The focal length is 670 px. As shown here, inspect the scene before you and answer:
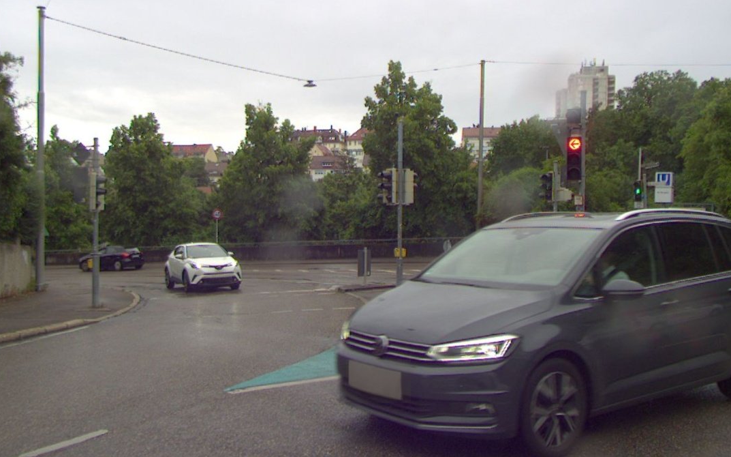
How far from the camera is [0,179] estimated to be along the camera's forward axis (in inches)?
650

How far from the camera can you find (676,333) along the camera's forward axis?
5482 mm

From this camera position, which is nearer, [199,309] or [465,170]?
[199,309]

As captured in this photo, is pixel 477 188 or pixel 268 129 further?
pixel 268 129

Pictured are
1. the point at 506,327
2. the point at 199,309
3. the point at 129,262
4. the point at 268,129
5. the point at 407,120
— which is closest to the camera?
the point at 506,327

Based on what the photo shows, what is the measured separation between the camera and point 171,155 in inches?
1718

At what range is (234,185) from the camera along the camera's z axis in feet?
131

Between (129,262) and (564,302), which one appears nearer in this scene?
(564,302)

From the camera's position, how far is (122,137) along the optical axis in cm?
4478

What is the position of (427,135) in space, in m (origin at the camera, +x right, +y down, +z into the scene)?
(3.23, -4.76, 36.14)

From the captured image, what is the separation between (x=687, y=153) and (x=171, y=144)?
163ft

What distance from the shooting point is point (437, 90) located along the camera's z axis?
3744cm

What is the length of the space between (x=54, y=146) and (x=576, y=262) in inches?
1918

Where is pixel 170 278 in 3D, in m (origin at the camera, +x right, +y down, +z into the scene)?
(-6.87, 1.69, 23.09)

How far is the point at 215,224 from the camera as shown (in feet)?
140

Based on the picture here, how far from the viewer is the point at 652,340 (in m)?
5.25

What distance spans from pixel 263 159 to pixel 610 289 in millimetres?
37803

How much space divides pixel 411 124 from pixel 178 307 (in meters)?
21.6

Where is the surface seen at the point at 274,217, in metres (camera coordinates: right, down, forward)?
(-5.71, -0.65, 41.38)

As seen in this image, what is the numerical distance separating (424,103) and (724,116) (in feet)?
54.9

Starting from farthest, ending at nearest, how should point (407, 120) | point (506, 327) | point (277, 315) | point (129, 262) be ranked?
point (129, 262), point (407, 120), point (277, 315), point (506, 327)

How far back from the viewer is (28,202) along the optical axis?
1863 cm

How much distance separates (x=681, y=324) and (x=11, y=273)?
59.0 ft
